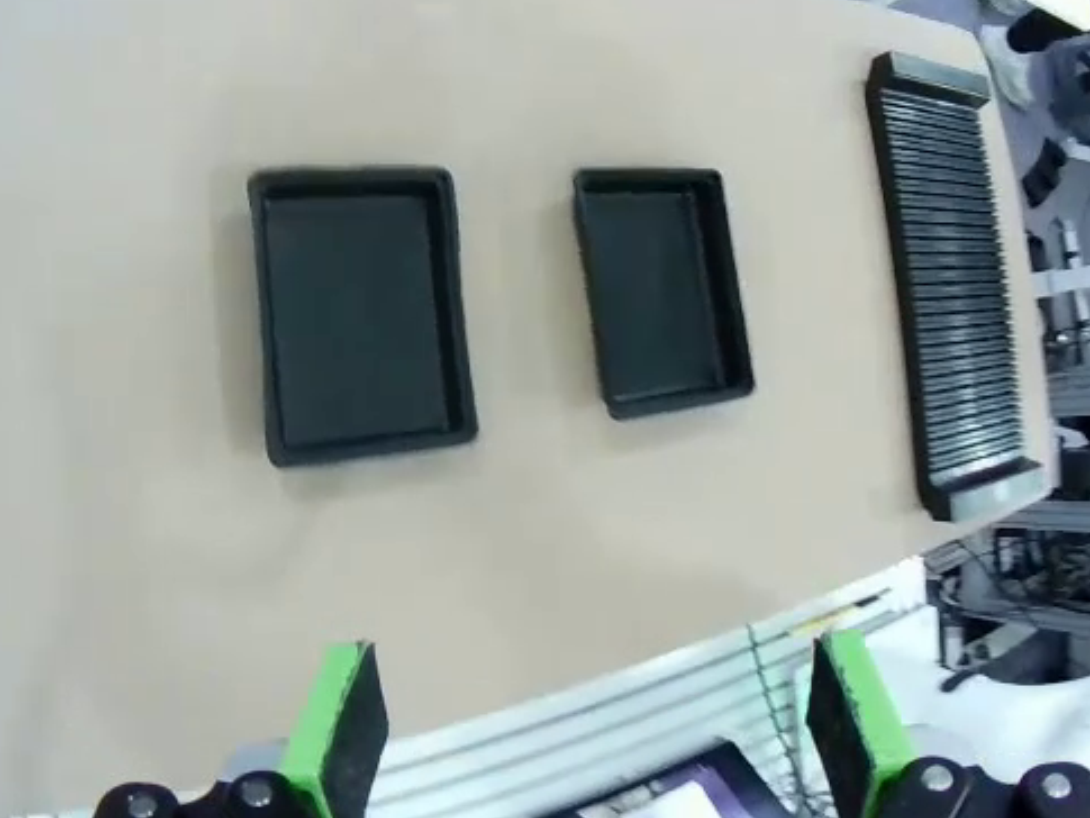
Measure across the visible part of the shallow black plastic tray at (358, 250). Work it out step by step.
Real size ≈ 18.7 cm
Opposite edges: (354, 172), (372, 455)
Size in pixels = √((372 − 354)² + (455 − 172)²) = 284 px
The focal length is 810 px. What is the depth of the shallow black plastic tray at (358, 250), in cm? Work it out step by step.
Depth = focal length × real size / size in pixels = 810 × 18.7 / 284 = 53.3 cm
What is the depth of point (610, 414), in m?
0.584
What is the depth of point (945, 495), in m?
0.753
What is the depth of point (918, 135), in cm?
77.6
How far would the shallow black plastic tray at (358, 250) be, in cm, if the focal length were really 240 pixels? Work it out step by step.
Depth = focal length × real size / size in pixels = 240 × 18.7 / 284 = 15.8 cm
